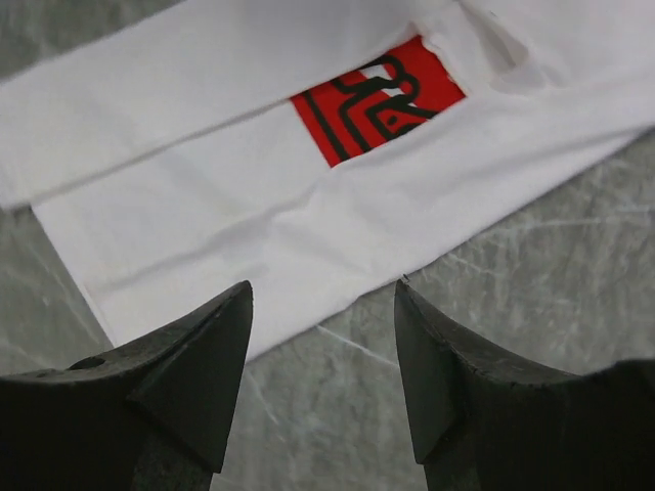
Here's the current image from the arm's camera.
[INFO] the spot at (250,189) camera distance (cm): 32
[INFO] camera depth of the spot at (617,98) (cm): 33
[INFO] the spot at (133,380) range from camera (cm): 7
